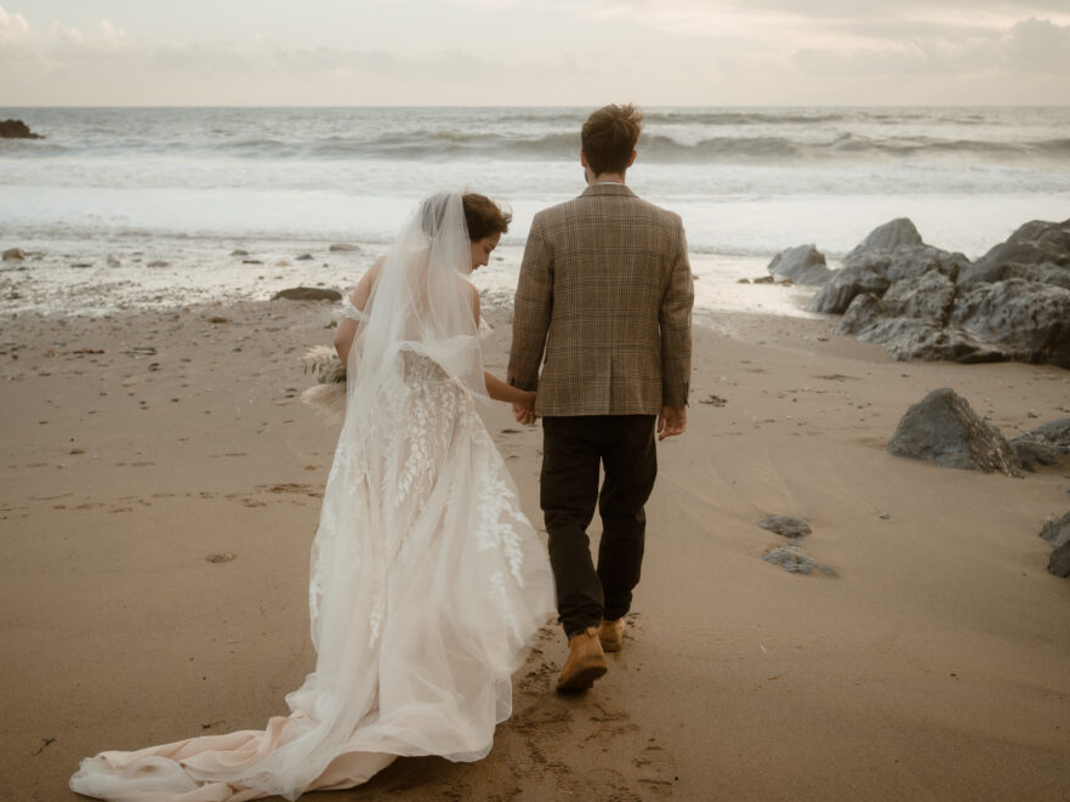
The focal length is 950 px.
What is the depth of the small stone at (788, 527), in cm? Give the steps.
Edge pixels: (761, 519), (811, 533)
Real span ≈ 27.4 cm
Span in pixels = √((811 - 761)² + (533 - 519)²) = 52 px
Depth = focal length × real span / span in pixels = 950 × 27.4 / 52 = 500.6 cm
